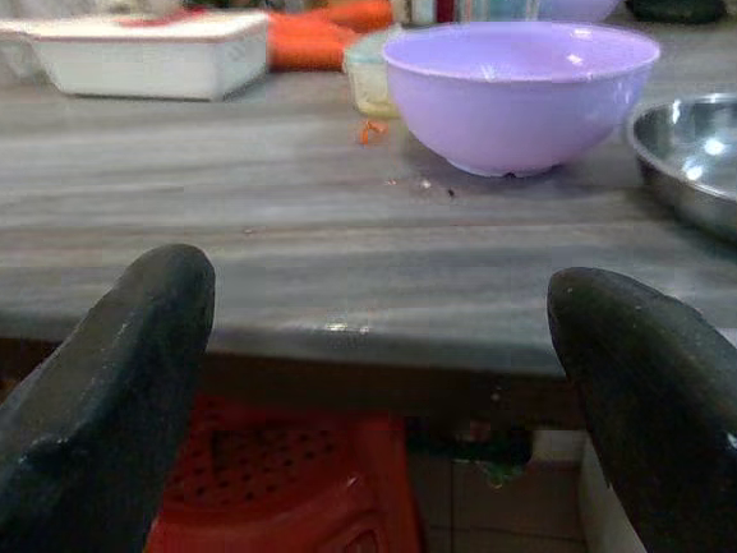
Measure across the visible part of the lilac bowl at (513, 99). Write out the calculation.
Real size ≈ 11.5 cm
Opposite edges: (392, 99), (638, 99)
Size in pixels = 638 - 392 = 246 px
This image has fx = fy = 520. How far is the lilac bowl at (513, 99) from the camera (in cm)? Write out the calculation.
Distance from the camera = focal length · real size / size in pixels = 520 · 11.5 / 246 = 24.3 cm
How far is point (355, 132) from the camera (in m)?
0.360
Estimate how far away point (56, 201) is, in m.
0.296
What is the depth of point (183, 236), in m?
0.250
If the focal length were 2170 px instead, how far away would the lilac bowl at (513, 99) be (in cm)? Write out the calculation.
Distance from the camera = focal length · real size / size in pixels = 2170 · 11.5 / 246 = 101.4 cm
